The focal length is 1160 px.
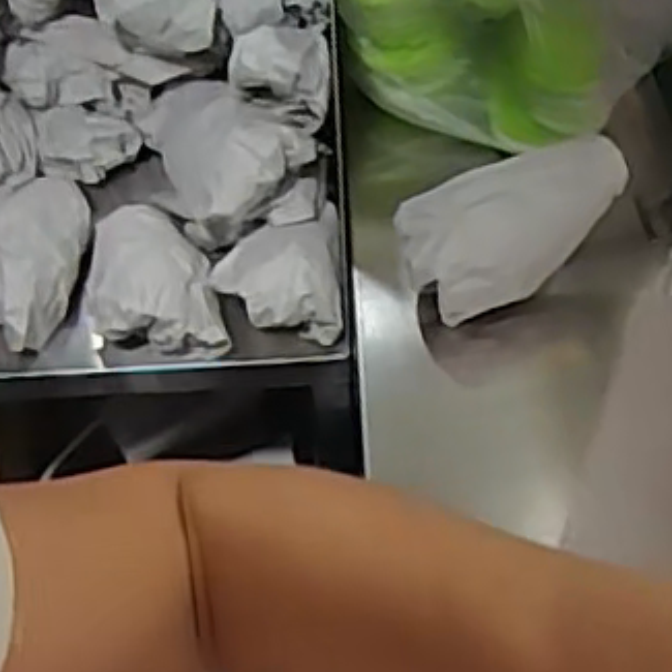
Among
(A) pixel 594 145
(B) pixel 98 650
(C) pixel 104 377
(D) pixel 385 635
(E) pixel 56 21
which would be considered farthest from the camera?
(E) pixel 56 21

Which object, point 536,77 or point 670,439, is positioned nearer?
point 670,439

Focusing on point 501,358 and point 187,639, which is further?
point 501,358

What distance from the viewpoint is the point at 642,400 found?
417mm

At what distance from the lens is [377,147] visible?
2.817ft

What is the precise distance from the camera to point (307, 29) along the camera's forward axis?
0.796 m

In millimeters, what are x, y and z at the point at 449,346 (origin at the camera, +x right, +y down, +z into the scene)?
(69, 6, 705)

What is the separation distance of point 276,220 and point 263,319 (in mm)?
79

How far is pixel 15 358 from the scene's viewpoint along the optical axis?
74.8 centimetres

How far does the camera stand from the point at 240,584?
1.217 feet

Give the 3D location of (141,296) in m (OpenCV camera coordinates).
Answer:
(-0.118, -0.024, 0.708)

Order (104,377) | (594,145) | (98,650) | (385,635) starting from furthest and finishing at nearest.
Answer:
(104,377)
(594,145)
(98,650)
(385,635)

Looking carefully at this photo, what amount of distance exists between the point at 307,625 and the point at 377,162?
55.6 cm

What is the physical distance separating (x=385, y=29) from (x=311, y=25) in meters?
0.052

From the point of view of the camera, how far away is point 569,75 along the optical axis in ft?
2.524

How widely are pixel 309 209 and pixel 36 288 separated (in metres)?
0.183

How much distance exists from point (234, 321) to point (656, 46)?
35.5 centimetres

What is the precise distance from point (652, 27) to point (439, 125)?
162 mm

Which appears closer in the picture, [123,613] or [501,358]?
[123,613]

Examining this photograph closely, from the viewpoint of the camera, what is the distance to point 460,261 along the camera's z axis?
25.89 inches

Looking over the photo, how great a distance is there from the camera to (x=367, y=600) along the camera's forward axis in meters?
0.329

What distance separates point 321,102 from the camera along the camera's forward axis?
28.95 inches

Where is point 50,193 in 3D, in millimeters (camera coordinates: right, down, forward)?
(-201, -101, 818)
